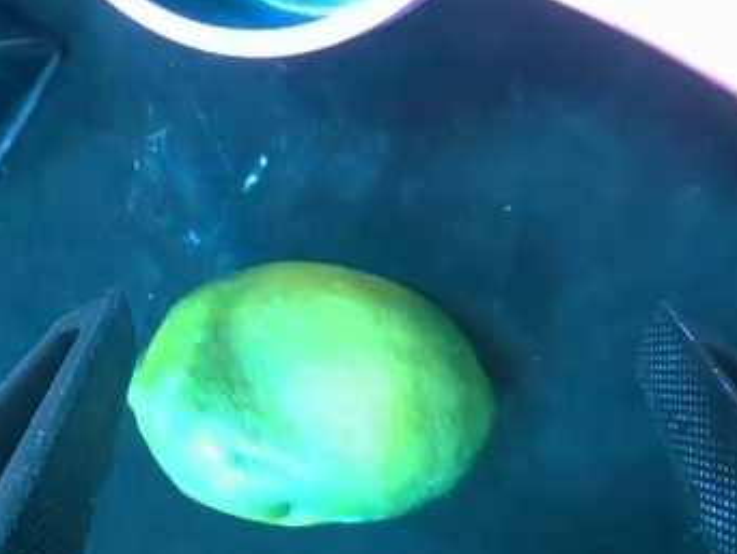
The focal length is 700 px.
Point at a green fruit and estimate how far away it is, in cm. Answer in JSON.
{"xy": [311, 404], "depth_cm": 14.2}
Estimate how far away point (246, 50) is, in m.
0.119
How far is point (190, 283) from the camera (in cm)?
19.6
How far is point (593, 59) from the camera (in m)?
0.154
